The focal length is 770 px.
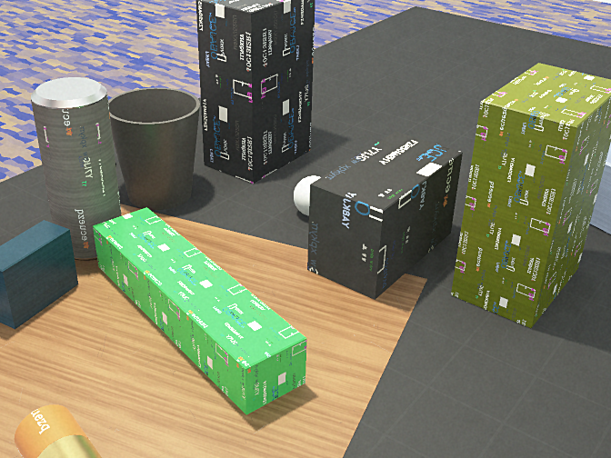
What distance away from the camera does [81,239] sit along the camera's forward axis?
58.5 centimetres

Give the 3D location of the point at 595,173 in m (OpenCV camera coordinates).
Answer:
(0.206, -0.040, 0.544)

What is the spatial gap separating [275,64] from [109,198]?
200 mm

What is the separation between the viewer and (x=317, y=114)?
860mm

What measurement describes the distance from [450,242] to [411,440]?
22.6cm

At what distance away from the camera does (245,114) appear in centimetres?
68.3

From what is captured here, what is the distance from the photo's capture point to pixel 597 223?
2.161 feet

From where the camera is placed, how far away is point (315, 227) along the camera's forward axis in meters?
0.57

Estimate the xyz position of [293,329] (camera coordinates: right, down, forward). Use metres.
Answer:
(-0.008, 0.062, 0.474)

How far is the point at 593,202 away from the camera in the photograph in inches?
22.44

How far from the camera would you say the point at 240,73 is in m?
0.67

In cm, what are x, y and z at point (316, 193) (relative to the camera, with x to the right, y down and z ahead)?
(0.8, -2.6, 55.6)

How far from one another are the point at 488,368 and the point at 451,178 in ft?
0.55

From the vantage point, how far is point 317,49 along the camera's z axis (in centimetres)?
105.0

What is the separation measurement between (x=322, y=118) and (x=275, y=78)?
169mm

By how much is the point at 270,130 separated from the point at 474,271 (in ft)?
0.82

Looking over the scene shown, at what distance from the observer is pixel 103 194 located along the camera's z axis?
57.5 cm

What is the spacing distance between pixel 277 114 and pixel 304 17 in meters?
0.09
